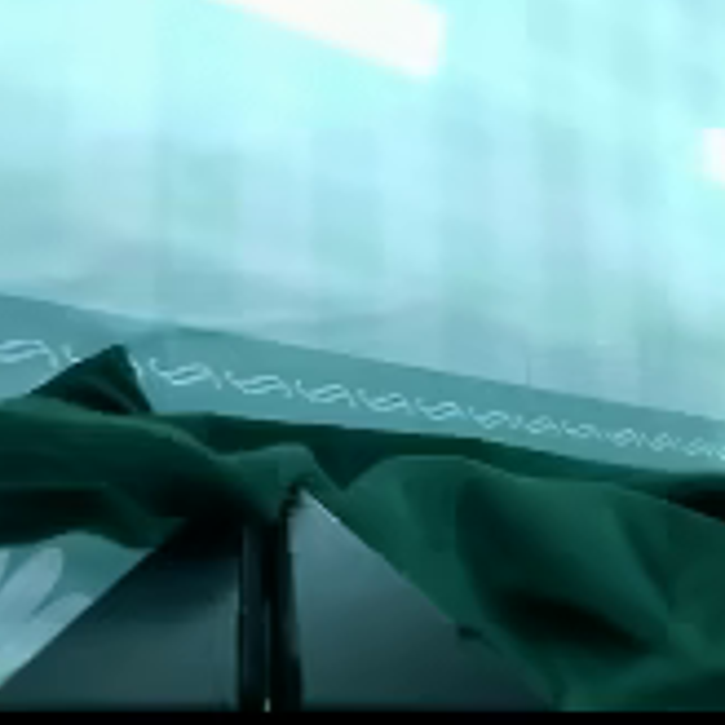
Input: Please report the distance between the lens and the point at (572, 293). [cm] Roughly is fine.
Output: 57 cm.
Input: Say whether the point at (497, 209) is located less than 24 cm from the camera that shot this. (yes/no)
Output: No.
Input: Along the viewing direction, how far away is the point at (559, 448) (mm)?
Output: 540 mm.
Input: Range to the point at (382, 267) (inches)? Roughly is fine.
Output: 19 in.
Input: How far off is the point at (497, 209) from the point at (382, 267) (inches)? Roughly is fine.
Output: 4 in.
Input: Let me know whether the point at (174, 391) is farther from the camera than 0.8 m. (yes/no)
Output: No.
